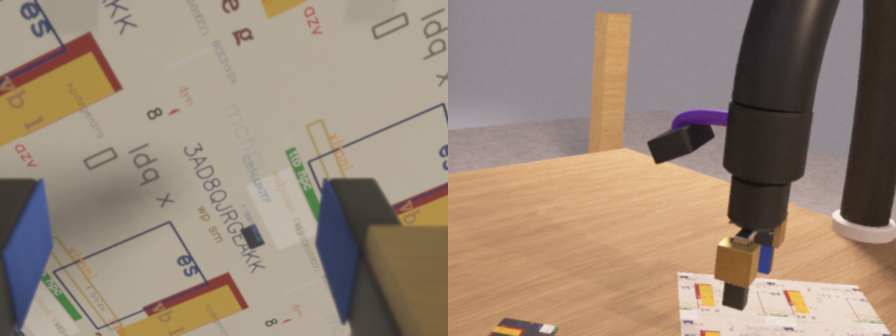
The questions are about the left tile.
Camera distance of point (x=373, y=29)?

approx. 16.6 cm

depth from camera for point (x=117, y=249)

approx. 19.5 cm

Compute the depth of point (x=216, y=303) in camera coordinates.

approx. 21.1 cm

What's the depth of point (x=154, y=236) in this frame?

approx. 19.4 cm

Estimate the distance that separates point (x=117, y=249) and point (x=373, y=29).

approx. 11.3 cm

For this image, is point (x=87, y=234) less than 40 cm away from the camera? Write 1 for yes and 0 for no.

1

